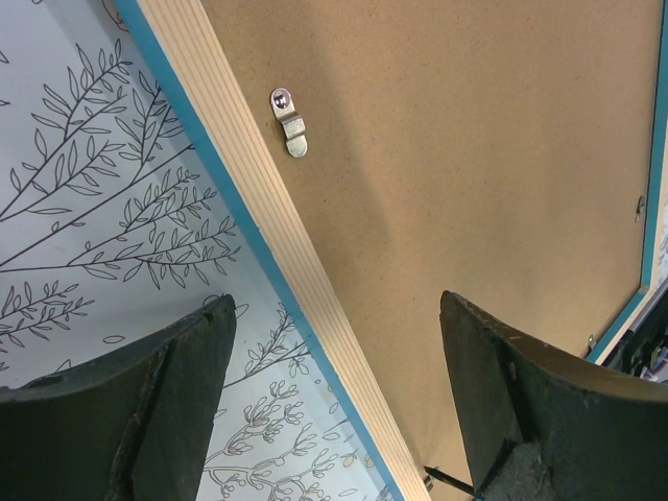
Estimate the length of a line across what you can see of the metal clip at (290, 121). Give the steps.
Physical span ≈ 2.2 cm
Edge pixels: (278, 89), (303, 154)
Span in pixels = √((303 − 278)² + (154 − 89)²) = 70 px
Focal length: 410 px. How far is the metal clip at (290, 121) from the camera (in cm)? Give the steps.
Distance from the camera = focal length × physical span / span in pixels = 410 × 2.2 / 70 = 12.9 cm
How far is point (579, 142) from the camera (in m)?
0.257
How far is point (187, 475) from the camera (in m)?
0.105
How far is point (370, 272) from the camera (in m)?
0.177
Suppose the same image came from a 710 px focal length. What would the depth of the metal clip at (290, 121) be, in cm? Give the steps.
Distance from the camera = focal length × physical span / span in pixels = 710 × 2.2 / 70 = 22.3 cm
